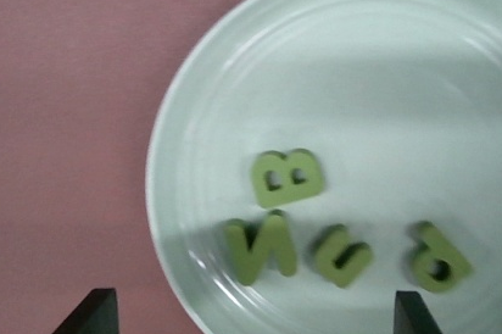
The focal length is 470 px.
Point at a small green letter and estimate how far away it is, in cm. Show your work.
Position in the image: (288, 178)
Opposite edges: (252, 183), (319, 166)
Size in pixels = sqrt((319 - 252)^2 + (183 - 166)^2) = 69 px
True size: about 3.2 cm
Depth = focal length * true size / size in pixels = 470 * 3.2 / 69 = 21.8 cm
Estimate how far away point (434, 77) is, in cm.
21.3
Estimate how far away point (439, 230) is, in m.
0.22
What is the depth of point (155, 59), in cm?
22.3
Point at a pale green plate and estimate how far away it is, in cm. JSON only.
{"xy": [447, 107], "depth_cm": 21.6}
